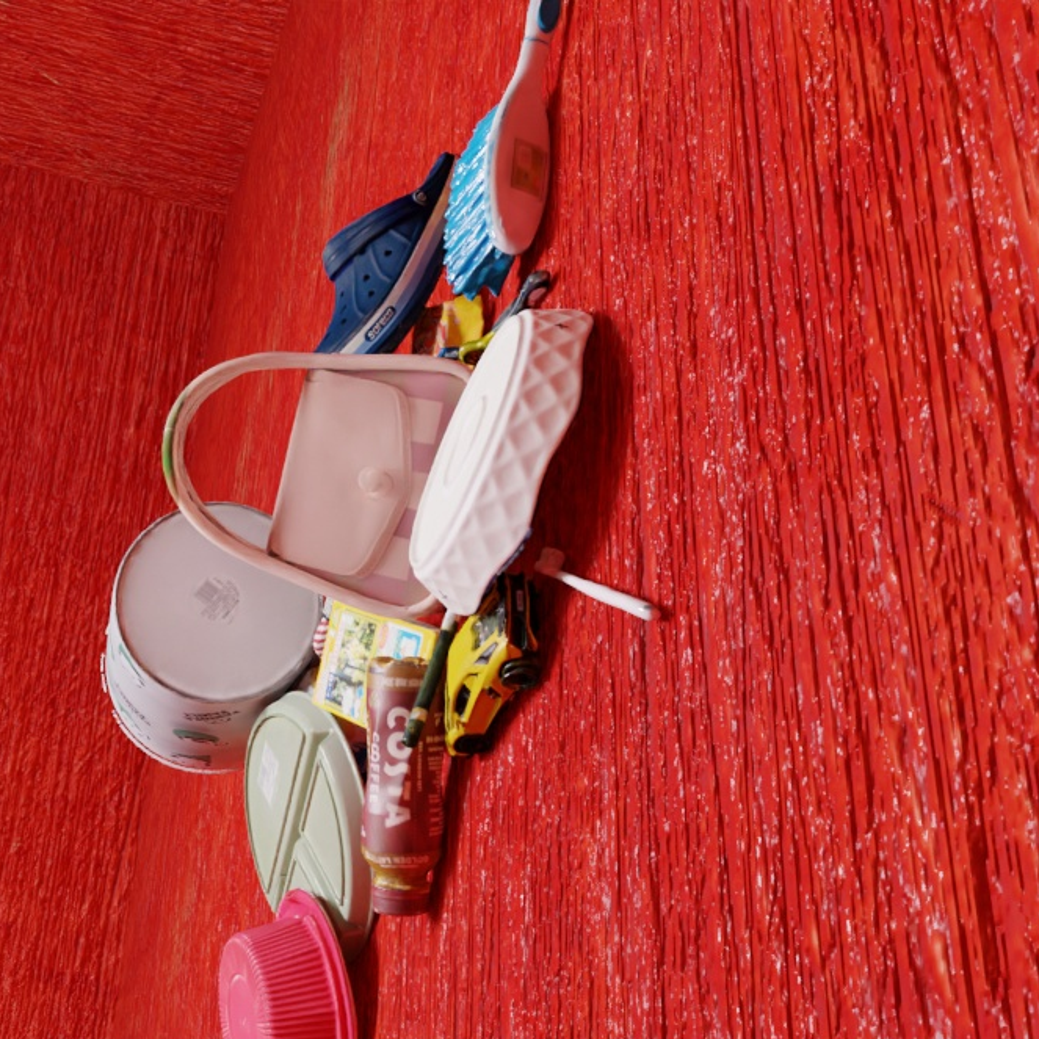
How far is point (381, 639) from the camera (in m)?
1.067
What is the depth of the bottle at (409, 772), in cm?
99.0
